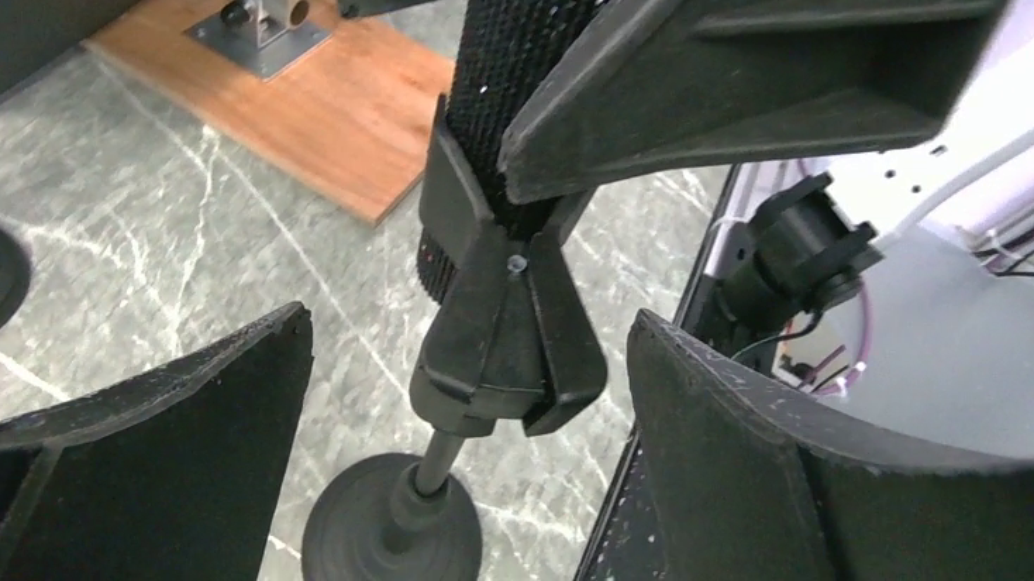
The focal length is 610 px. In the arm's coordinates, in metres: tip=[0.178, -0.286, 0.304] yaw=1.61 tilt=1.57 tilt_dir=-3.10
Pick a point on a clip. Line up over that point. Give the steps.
Clip: at (505, 341)
Going straight down, the gripper lands at: (469, 317)
Offset right in the picture: about 0.003 m
Offset up in the picture: about -0.019 m
Picture right, in the arm's axes = (cos(yaw), sin(yaw)) = (cos(1.61), sin(1.61)) = (-0.039, 0.999)
Picture up, in the arm's axes = (-sin(yaw), cos(yaw)) = (-0.999, -0.039)
Move = offset right * picture right + offset up * picture up = 0.003 * (-0.039, 0.999) + (-0.019) * (-0.999, -0.039) = (0.019, 0.004) m
New position = tip + move = (0.178, -0.286) + (0.019, 0.004) = (0.197, -0.282) m
Length of the move = sqrt(0.019^2 + 0.004^2) = 0.019 m
Already lined up (within 0.02 m)? 0.019 < 0.02, so yes
